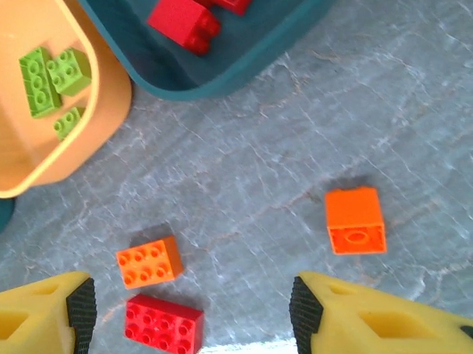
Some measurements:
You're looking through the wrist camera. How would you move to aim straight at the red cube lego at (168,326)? left by 0.018 m; down by 0.168 m
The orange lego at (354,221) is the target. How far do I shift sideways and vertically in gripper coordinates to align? right by 0.099 m; down by 0.055 m
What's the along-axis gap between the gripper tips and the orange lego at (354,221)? about 0.103 m
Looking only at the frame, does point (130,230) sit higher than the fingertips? yes
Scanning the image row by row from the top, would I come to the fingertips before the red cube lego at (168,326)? yes
